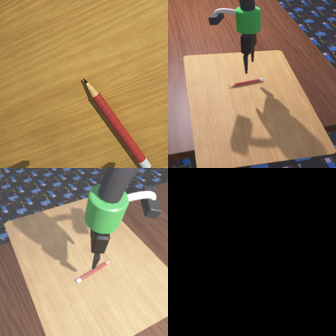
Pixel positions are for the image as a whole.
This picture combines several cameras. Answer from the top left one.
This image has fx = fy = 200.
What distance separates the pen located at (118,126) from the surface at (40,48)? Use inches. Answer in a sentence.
distance from the pen located at (118,126) to the surface at (40,48) is roughly 4.6 in
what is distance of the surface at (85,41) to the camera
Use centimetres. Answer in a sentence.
From the viewpoint of this photo, the surface at (85,41) is 20.9 cm away.
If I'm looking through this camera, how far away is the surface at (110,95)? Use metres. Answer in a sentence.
In this image, the depth of the surface at (110,95) is roughly 0.219 m.
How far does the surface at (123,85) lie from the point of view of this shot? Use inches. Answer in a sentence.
The distance between the lens and the surface at (123,85) is 8.4 in.
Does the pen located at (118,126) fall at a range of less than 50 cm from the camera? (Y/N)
Y
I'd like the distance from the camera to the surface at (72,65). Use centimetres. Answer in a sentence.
Along the camera's viewing axis, the surface at (72,65) is 21.7 cm out.
